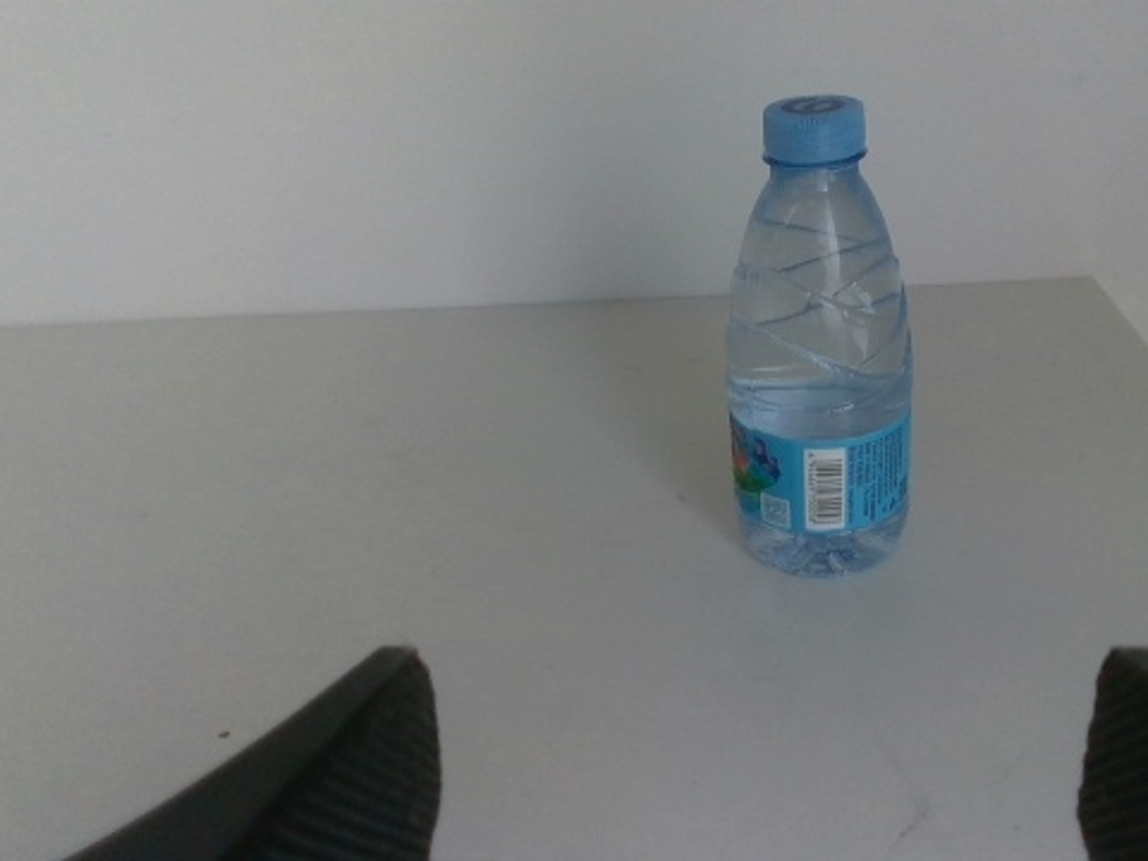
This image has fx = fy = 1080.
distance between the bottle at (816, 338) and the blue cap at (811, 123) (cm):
6.9
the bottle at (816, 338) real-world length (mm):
168
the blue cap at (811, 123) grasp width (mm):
30
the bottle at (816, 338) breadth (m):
0.061
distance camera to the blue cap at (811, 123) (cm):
32.1
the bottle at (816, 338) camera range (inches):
13.9
